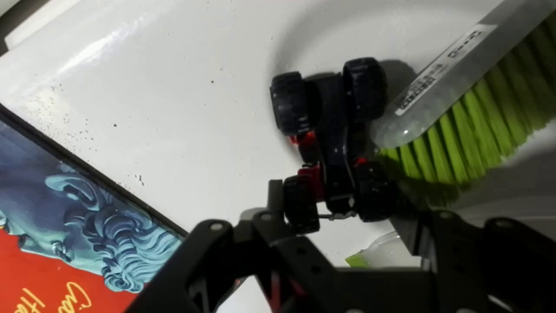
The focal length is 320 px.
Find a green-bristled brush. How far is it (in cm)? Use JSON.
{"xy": [478, 101], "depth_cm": 15.4}
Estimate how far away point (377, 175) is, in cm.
15.7
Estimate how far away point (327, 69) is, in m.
0.18
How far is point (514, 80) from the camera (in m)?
0.15
